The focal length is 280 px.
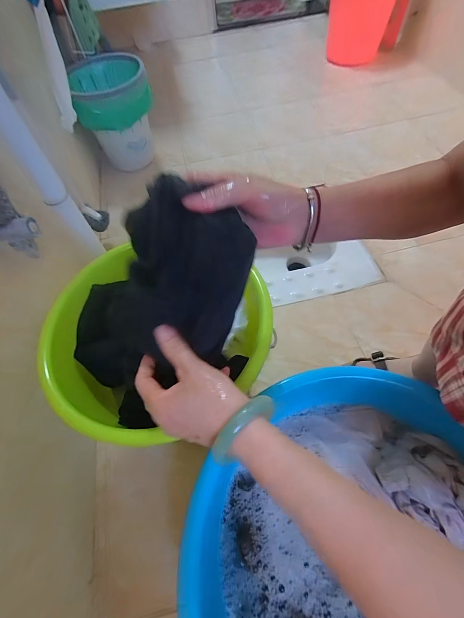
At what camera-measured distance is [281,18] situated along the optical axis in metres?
1.754

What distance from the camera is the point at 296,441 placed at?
1.650 feet

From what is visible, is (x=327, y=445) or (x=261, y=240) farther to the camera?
(x=327, y=445)

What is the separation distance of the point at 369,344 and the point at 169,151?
97.1cm

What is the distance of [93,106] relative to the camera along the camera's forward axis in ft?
2.660

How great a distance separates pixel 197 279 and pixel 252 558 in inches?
17.32

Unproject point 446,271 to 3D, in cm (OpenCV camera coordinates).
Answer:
(56.9, -10.0, 74.3)

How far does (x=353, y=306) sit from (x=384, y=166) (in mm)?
648

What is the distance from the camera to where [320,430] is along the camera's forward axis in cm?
50.6

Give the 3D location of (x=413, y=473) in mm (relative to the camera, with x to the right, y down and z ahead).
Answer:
(274, 249, 424)

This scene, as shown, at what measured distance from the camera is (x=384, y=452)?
0.479 m

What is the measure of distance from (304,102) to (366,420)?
1384mm

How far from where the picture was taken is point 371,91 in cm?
131.2

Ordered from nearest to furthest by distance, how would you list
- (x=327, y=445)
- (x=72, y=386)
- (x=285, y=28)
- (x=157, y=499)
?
(x=72, y=386) < (x=327, y=445) < (x=157, y=499) < (x=285, y=28)

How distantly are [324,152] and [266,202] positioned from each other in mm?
980

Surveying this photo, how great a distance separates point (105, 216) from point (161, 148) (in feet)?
1.407

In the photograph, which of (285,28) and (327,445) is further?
(285,28)

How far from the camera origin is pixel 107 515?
512 millimetres

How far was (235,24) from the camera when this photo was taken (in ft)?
5.549

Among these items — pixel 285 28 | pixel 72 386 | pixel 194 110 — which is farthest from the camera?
pixel 285 28

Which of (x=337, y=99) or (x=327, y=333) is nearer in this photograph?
(x=327, y=333)

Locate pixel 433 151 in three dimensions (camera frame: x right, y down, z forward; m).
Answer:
(0.756, -0.594, 1.053)

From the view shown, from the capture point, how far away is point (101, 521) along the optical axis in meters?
0.501
